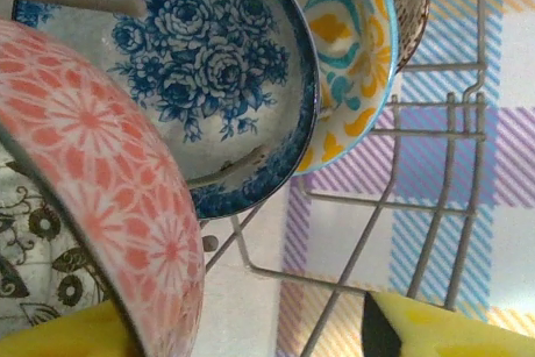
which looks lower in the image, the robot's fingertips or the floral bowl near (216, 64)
the robot's fingertips
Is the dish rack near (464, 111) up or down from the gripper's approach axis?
down
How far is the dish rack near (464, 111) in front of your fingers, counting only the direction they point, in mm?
317 mm
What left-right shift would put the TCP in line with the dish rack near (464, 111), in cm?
18.6 cm right
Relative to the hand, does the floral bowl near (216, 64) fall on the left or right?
left
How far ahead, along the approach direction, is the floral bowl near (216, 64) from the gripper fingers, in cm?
12.9 cm
